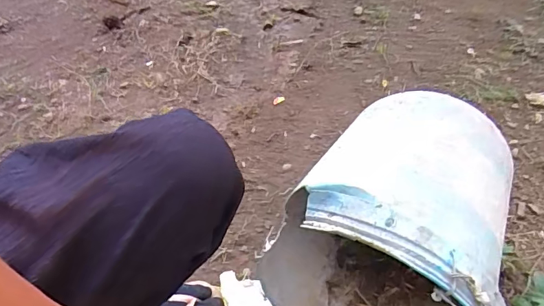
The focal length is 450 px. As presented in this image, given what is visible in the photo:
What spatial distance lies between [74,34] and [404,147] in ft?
3.37

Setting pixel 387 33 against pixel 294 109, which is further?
pixel 387 33

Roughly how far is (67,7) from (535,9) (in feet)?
4.26

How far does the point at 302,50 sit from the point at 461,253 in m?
0.77

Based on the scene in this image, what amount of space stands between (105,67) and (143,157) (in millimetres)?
861

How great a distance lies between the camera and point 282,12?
1.25m

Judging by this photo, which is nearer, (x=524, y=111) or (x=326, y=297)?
(x=326, y=297)

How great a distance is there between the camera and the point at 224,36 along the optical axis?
1.19m

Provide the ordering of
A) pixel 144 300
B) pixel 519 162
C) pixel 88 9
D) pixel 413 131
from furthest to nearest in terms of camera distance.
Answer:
pixel 88 9, pixel 519 162, pixel 413 131, pixel 144 300

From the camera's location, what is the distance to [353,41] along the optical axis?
115.8 centimetres

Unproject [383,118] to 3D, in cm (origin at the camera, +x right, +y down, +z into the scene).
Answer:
(16.0, -4.8, 64.8)

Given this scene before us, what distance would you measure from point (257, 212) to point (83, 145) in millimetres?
513

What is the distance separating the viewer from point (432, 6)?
1243 millimetres

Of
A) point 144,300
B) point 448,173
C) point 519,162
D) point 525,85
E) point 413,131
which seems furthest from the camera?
point 525,85

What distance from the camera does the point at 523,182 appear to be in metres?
0.86

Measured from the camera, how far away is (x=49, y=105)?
1.03 meters

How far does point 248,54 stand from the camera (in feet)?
3.77

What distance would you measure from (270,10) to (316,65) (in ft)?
0.87

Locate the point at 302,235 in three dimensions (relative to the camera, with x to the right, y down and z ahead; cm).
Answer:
(4.8, 13.0, 69.5)

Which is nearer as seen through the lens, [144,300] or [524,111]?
[144,300]

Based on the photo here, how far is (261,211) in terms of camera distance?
83.2cm

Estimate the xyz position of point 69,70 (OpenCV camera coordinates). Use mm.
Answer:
(-497, -199, 1105)

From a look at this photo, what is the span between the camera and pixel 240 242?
2.623ft
